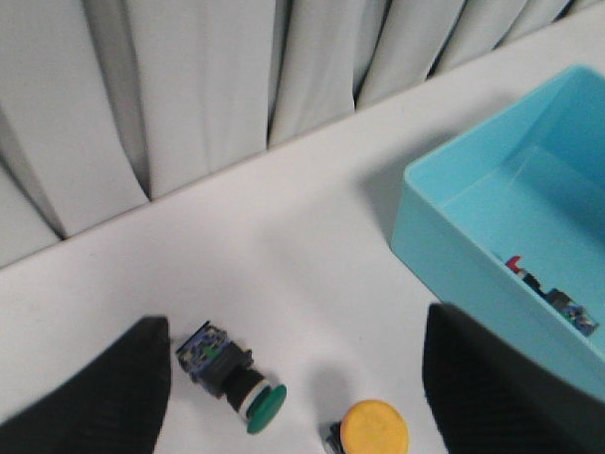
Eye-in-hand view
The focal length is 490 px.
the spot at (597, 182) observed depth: 18.9 in
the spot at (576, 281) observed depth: 16.6 in
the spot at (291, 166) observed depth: 19.0 in
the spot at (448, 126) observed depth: 20.6 in
